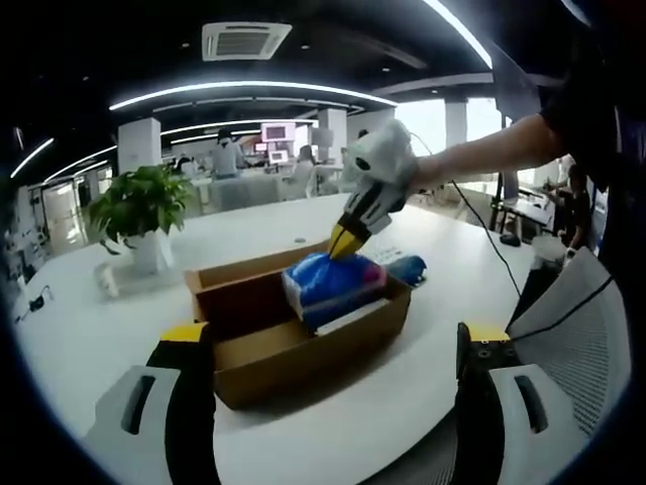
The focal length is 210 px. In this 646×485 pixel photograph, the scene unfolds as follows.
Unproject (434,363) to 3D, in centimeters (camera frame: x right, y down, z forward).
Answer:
(15.1, 18.9, 24.7)

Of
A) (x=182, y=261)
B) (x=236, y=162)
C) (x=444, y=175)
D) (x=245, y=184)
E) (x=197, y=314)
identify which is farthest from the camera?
(x=236, y=162)

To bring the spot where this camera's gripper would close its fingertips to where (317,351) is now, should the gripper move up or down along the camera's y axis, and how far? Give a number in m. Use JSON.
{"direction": "down", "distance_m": 0.081}

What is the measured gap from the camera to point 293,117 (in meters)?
6.366

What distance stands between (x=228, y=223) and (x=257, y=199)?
1.364ft

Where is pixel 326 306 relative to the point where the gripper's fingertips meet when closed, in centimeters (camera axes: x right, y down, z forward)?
(-0.5, 4.3, 14.3)

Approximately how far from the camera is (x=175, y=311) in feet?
1.099

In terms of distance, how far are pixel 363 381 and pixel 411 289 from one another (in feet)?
0.481

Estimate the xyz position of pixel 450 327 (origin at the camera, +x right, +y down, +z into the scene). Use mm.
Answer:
(208, 163, 309)

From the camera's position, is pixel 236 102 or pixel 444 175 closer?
pixel 444 175

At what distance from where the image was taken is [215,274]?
0.414 meters

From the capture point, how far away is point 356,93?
4783 millimetres

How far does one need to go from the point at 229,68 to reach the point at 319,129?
7.643ft

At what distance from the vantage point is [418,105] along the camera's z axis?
476.3 cm

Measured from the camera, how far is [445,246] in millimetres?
626

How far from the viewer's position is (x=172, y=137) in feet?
15.482

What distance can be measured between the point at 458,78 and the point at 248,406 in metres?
5.253

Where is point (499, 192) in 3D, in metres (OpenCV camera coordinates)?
(0.895, -0.226, 0.875)

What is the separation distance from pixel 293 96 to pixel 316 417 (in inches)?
250.57

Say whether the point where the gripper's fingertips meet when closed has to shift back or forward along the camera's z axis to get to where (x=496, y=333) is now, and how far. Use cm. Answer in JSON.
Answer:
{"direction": "back", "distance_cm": 4.7}

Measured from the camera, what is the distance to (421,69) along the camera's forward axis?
3.318 m

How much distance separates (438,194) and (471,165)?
4696mm

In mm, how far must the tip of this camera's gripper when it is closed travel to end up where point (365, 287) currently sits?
169

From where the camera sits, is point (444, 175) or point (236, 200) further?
point (236, 200)

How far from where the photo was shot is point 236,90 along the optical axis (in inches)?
154.60

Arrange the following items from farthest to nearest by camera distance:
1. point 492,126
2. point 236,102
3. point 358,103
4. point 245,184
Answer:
point 358,103
point 236,102
point 492,126
point 245,184
